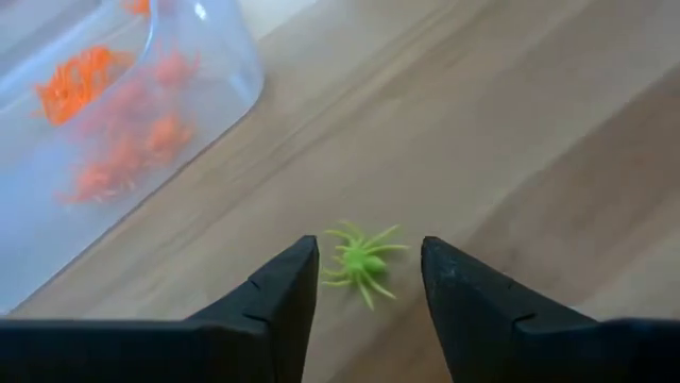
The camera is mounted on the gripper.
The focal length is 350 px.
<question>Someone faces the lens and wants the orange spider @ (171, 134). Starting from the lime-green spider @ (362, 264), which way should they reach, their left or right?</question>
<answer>right</answer>
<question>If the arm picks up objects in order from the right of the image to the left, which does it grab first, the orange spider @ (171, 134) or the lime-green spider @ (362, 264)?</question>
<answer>the lime-green spider</answer>
